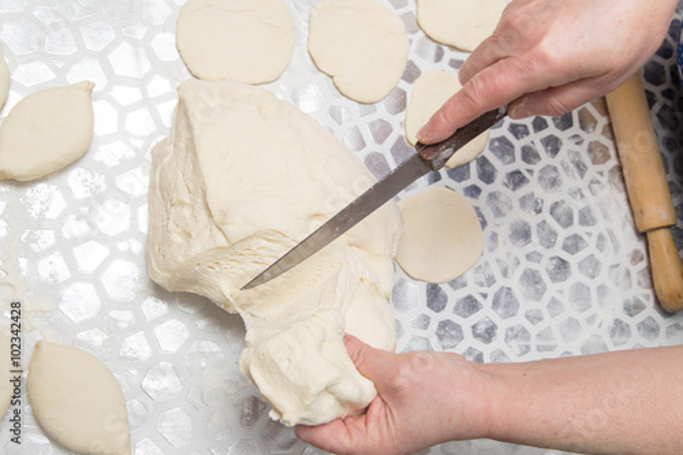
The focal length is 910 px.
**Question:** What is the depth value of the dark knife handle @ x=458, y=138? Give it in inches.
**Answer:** 26.7 in

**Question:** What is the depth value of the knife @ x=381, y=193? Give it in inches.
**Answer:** 26.7 in

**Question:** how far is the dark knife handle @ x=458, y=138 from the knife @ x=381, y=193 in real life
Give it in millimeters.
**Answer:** 70 mm

